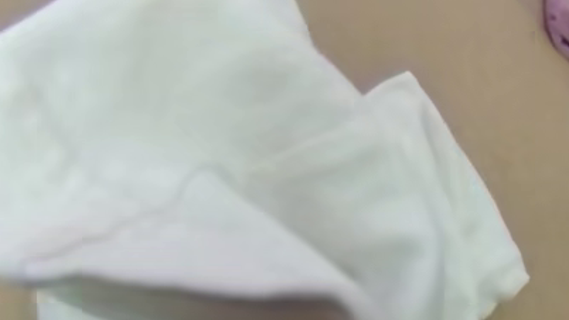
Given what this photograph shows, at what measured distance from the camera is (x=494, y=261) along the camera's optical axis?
0.983 feet

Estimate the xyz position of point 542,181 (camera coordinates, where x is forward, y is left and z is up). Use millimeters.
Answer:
(421, -245, -15)

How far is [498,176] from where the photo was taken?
0.404 metres

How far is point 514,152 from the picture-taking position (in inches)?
16.68

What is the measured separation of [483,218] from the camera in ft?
1.010

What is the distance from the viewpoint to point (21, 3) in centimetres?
33.5

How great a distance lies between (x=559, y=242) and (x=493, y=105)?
0.481 feet

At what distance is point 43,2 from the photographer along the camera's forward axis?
0.339m

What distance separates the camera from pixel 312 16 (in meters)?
0.411

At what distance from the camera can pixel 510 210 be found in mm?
393

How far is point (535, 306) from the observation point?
0.360 meters

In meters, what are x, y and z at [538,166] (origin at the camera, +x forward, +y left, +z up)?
(0.427, -0.243, 0.000)

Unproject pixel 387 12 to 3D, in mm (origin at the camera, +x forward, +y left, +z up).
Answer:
(444, -92, 143)
